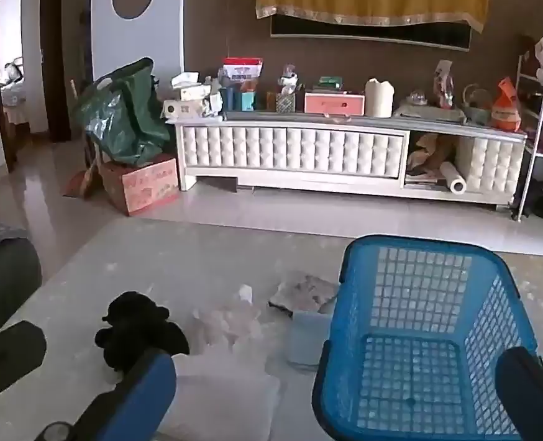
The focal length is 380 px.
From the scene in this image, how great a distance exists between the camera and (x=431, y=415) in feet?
1.039

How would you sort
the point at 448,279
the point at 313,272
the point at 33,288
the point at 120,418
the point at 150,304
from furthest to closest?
the point at 33,288, the point at 313,272, the point at 150,304, the point at 448,279, the point at 120,418

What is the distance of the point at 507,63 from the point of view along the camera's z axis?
1529mm

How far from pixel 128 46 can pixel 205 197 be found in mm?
1078

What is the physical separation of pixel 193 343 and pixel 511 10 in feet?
6.522

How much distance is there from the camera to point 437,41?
5.171ft

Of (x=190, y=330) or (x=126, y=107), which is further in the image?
(x=126, y=107)

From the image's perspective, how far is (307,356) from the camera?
16.21 inches

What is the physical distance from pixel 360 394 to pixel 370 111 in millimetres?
1411

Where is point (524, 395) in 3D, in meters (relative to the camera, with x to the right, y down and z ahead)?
(0.063, 0.045, 0.074)

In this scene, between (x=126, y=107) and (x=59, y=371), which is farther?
(x=126, y=107)

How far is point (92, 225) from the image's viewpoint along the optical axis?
1640 millimetres

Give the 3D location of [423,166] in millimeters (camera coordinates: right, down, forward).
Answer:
(750, -277, 1776)

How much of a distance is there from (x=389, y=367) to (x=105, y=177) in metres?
1.723

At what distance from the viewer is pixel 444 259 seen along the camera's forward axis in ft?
1.260

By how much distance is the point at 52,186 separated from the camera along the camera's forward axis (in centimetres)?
214.4

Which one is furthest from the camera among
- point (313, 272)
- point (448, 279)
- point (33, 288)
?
point (33, 288)

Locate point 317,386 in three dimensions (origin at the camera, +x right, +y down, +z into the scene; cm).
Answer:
(2.8, 11.0, 23.4)

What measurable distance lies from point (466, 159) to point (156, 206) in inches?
59.05

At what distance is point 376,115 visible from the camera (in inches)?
61.28

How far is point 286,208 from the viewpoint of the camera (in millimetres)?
1700

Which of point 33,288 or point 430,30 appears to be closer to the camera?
point 33,288

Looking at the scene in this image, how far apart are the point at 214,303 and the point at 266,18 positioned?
1.701 meters
